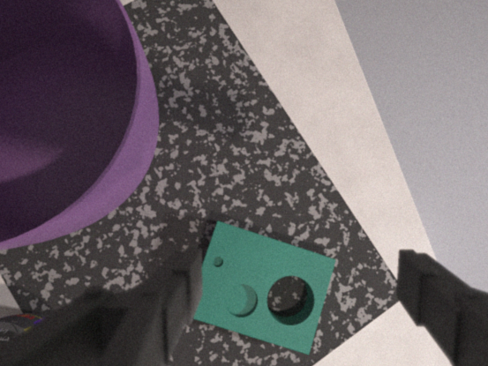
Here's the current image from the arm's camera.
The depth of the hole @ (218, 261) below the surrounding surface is 5 mm.
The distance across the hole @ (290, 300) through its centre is 46 mm.
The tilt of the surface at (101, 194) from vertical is 1 degree.
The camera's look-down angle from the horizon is 83 degrees.
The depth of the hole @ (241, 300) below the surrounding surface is 6 mm.
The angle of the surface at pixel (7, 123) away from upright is 90 degrees.
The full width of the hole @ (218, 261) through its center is 10 mm.
